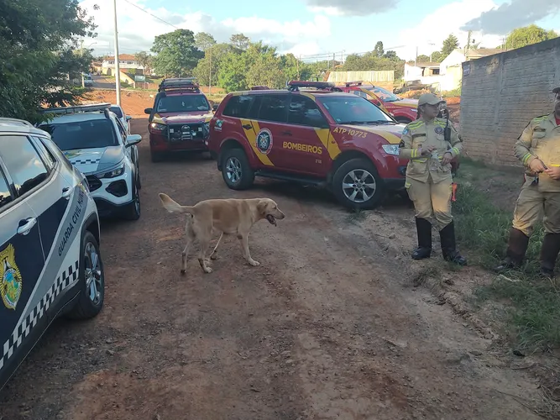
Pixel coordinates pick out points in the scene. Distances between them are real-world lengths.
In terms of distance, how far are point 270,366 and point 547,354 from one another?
1979 millimetres

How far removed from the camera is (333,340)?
4.06 meters

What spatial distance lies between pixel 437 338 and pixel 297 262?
6.79 feet

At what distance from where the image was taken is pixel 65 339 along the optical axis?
12.9 feet

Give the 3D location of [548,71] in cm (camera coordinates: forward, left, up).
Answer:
(917, -454, 235)

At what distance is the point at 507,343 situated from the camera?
4.04m

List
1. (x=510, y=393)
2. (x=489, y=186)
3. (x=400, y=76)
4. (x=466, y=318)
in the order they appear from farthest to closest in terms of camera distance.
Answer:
(x=400, y=76)
(x=489, y=186)
(x=466, y=318)
(x=510, y=393)

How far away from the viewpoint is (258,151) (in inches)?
367

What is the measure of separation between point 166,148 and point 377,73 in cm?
4470

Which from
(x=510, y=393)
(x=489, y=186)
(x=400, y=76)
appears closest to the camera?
(x=510, y=393)

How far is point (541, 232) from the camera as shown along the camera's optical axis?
6.34 meters

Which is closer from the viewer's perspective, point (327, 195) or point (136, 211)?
point (136, 211)

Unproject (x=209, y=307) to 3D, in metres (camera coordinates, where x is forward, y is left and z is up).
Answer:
(4.65, 0.65, -0.90)

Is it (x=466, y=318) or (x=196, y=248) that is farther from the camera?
(x=196, y=248)

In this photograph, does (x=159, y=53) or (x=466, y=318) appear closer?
(x=466, y=318)

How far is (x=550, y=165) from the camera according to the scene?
16.4 feet

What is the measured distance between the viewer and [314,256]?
6114mm

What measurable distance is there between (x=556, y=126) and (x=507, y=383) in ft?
8.64

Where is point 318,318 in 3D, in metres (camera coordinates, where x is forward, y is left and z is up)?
(4.45, -0.33, -0.94)

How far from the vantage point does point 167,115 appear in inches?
531

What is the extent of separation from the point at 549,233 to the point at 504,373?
2.03 meters

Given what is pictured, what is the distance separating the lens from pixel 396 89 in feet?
131

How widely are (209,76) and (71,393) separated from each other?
61.3 metres
